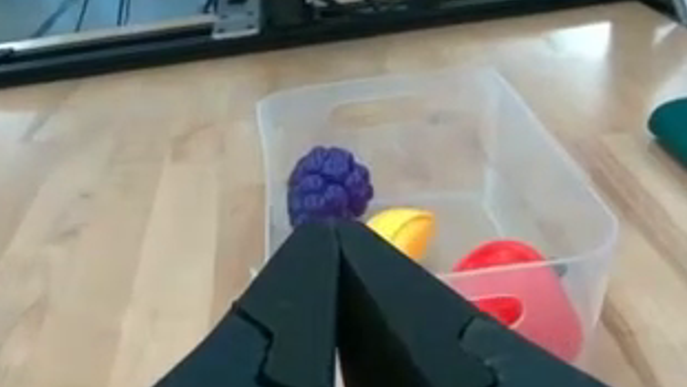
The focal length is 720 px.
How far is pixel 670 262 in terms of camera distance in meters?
0.385

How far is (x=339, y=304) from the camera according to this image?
85 mm

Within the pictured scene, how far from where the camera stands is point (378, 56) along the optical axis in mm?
691

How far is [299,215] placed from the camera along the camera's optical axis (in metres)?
0.399

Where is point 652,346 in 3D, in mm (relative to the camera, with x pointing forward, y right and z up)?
(336, 135, -66)

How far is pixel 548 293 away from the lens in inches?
11.33

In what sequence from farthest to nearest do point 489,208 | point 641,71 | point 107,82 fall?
point 107,82, point 641,71, point 489,208

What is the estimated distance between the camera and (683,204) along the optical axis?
1.402 ft

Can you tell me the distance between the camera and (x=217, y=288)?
0.399 meters

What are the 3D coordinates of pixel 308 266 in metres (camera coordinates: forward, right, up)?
(0.089, -0.005, -0.009)

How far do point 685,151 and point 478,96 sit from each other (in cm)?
12.8

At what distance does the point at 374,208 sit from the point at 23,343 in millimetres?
220

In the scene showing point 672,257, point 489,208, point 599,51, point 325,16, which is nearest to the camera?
point 672,257

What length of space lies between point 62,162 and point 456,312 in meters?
0.537

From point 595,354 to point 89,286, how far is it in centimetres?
27.1

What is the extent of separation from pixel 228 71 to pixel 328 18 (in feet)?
0.437

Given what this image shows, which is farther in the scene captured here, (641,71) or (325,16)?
(325,16)

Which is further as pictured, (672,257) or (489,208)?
(489,208)

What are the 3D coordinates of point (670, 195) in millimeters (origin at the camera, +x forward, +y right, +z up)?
(438, 189, 0)

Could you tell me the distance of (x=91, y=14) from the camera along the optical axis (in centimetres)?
396.3

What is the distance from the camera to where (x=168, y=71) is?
28.07 inches

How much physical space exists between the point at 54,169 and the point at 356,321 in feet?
1.687

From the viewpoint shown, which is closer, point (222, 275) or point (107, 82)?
point (222, 275)
